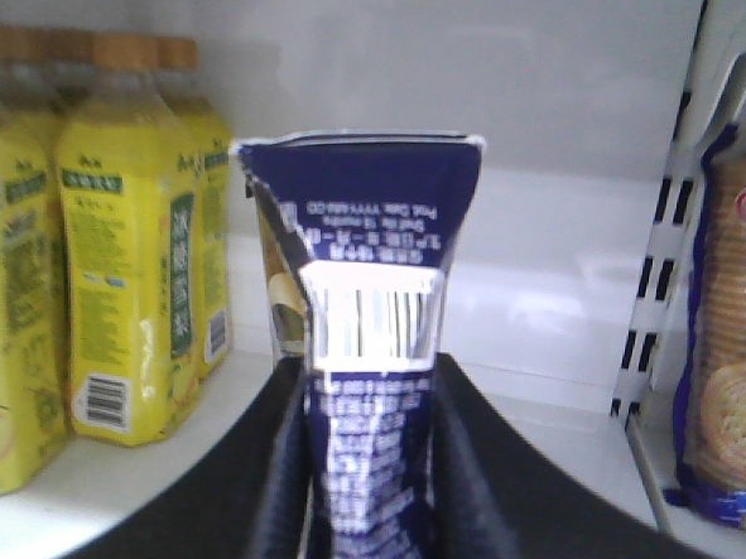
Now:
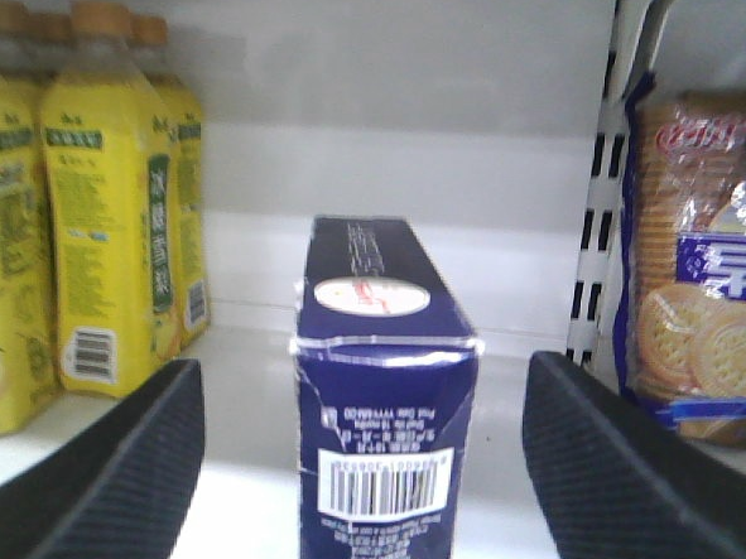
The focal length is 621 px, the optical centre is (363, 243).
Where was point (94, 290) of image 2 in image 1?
[108, 336]
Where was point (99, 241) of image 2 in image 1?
[115, 287]
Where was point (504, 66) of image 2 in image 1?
[563, 97]
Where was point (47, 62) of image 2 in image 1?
[68, 80]
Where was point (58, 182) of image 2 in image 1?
[74, 223]
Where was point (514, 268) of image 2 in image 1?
[560, 314]
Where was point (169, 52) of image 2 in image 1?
[196, 66]
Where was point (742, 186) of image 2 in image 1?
out of view
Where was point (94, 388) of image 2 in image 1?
[105, 434]
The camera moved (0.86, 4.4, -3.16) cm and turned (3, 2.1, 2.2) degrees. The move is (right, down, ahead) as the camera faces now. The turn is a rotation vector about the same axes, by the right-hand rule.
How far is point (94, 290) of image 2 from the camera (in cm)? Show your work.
Same point in image 1: (108, 336)
Lens distortion: small
Without the rotation = (108, 336) rotated by (-3, -2.1, -2.2) degrees = (83, 382)
Disparity in y = 382 − 290 = 92 px
Pixels from centre = 382 − 243 = 139 px
Depth = (focal length × move down − pixels from centre × move ahead) ÷ disparity = (621 × 4.4 − 139 × (-3.16)) ÷ 92 = (2732.4 − (-439.24)) ÷ 92 = 3171.64 ÷ 92 = 34.5 cm
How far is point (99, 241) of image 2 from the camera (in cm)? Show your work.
Same point in image 1: (115, 287)
Lens distortion: small
Without the rotation = (115, 287) rotated by (-3, -2.1, -2.2) degrees = (89, 331)
Disparity in y = 331 − 241 = 90 px
Pixels from centre = 331 − 243 = 88 px
Depth = (focal length × move down − pixels from centre × move ahead) ÷ disparity = (621 × 4.4 − 88 × (-3.16)) ÷ 90 = (2732.4 − (-278.08)) ÷ 90 = 3010.48 ÷ 90 = 33.4 cm
